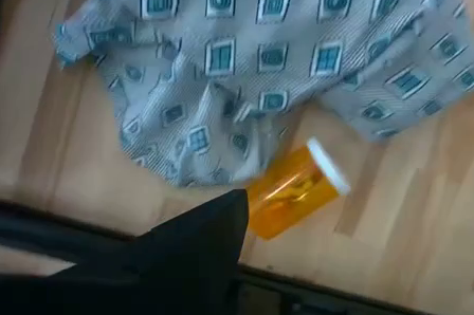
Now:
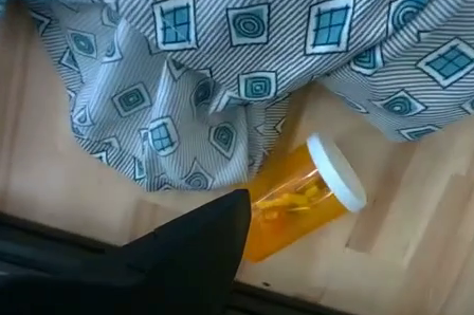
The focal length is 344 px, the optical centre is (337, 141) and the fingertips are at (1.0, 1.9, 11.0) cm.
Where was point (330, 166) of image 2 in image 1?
[326, 159]
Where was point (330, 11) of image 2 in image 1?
[328, 49]
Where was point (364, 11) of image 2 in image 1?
[350, 48]
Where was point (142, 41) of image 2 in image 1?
[191, 70]
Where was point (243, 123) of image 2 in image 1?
[256, 131]
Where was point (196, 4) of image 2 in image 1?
[236, 44]
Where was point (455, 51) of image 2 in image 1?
[410, 74]
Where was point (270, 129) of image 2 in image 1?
[275, 137]
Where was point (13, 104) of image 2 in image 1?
[68, 120]
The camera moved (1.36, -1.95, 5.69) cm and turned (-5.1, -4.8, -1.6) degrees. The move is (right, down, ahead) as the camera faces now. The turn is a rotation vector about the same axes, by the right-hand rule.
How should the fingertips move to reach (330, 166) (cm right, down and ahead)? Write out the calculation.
Match in image 1: (326, 159)
Lens distortion: small
With the camera's turn undone = (326, 159) rotated by (5.1, 4.8, 1.6) degrees = (355, 128)
Disparity in y = 128 − 166 = -38 px
Pixels from centre = 128 − 141 = -13 px
Depth = (focal length × move down − pixels from centre × move ahead) ÷ disparity = (344 × (-1.95) − (-13) × 5.69) ÷ (-38) = (-670.8 − (-73.97)) ÷ (-38) = -596.83 ÷ (-38) = 15.7 cm
Right of the camera = (x − centre x) × depth ÷ focal length = (330 − 337) × 15.7 ÷ 344 = -0.3 cm
Down from the camera = (y − centre y) × depth ÷ focal length = (166 − 141) × 15.7 ÷ 344 = 1.1 cm
From the fingertips = (right, down, depth) − fingertips = (-0.3, 1.1, 15.7) − (1.0, 1.9, 11.0) = (-1.3, -0.8, 4.7) cm
Would closing now pinch that exact spot? no
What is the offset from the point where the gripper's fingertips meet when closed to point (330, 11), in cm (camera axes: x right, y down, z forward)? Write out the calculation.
Match in image 1: (328, 49)
Lens distortion: small
With the camera's turn undone = (328, 49) rotated by (5.1, 4.8, 1.6) degrees = (360, 15)
Disparity in x = 360 − 330 = 30 px
Pixels from centre = 360 − 337 = 23 px
Depth = (focal length × move right − pixels from centre × move ahead) ÷ disparity = (344 × 1.36 − 23 × 5.69) ÷ 30 = (467.84 − 130.87) ÷ 30 = 336.97 ÷ 30 = 11.2 cm
Right of the camera = (x − centre x) × depth ÷ focal length = (330 − 337) × 11.2 ÷ 344 = -0.2 cm
Down from the camera = (y − centre y) × depth ÷ focal length = (11 − 141) × 11.2 ÷ 344 = -4.2 cm
From the fingertips = (right, down, depth) − fingertips = (-0.2, -4.2, 11.2) − (1.0, 1.9, 11.0) = (-1.2, -6.1, 0.2) cm
Would closing now pinch that exact spot? no
